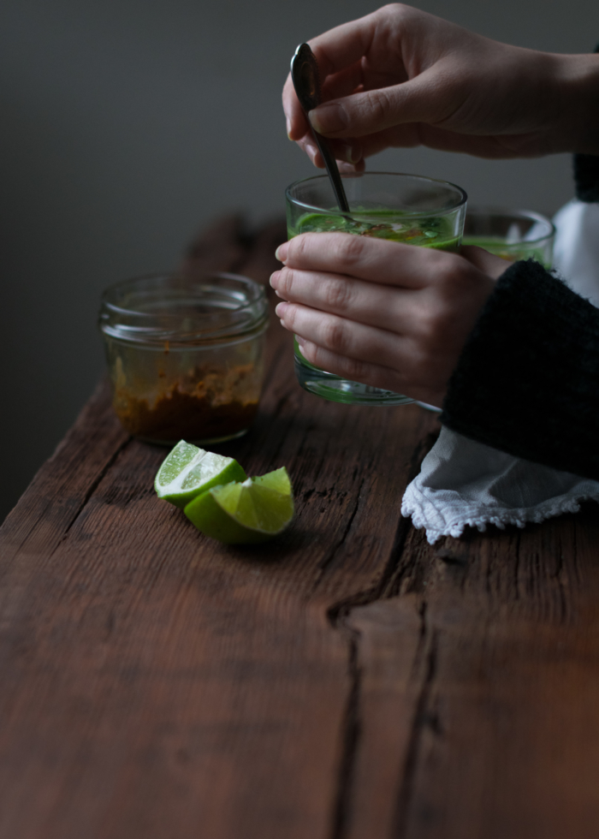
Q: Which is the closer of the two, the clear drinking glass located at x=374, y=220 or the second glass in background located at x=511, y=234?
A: The clear drinking glass.
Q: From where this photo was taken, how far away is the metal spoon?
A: 49.8cm.
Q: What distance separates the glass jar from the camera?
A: 54.1cm.
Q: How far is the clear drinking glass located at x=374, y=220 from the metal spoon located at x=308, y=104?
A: 7.7cm.
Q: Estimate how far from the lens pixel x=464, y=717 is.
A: 37.8cm.
